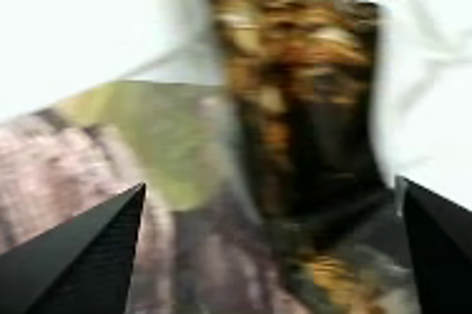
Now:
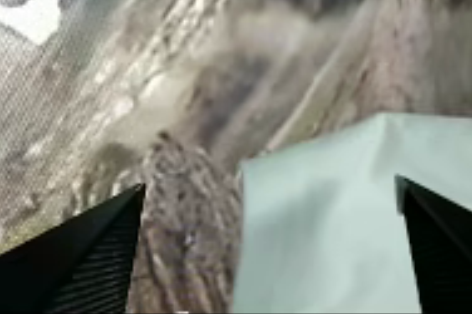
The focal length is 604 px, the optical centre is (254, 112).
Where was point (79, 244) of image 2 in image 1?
on the gripper
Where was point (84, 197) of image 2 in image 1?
out of view
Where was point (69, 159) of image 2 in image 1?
out of view
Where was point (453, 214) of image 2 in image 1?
on the gripper
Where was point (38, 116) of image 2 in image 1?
out of view
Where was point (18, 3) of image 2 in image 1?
out of view
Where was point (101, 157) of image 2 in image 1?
out of view
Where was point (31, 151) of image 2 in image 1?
out of view
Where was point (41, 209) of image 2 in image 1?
out of view
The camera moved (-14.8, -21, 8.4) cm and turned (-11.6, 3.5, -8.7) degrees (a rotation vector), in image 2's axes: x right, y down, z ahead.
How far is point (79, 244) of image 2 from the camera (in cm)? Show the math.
Match in image 1: it moves with the camera, so can't triangulate
Depth ≈ 8.9 cm
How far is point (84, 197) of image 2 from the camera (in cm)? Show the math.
Match in image 1: out of view, so can't triangulate
Depth ≈ 17.7 cm
